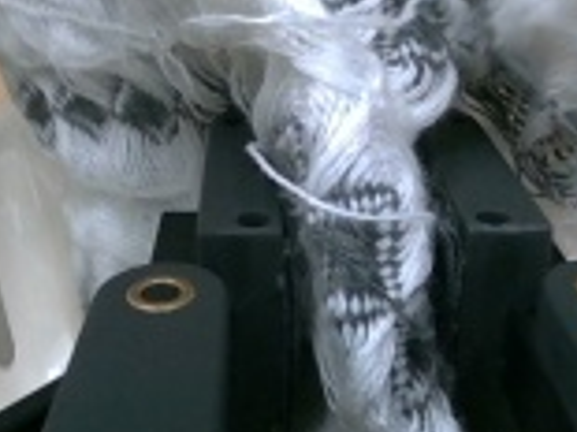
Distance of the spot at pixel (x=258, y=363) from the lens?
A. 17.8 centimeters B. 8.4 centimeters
B. 8.4 centimeters
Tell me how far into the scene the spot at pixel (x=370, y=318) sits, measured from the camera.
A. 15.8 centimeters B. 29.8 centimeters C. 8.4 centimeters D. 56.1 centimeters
C. 8.4 centimeters
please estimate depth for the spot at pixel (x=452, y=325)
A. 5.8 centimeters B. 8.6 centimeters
B. 8.6 centimeters
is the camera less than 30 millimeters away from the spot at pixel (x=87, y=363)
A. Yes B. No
B. No
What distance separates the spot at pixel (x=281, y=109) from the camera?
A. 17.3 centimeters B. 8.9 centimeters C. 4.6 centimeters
B. 8.9 centimeters
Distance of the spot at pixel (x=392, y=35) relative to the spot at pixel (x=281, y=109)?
1.5 centimeters
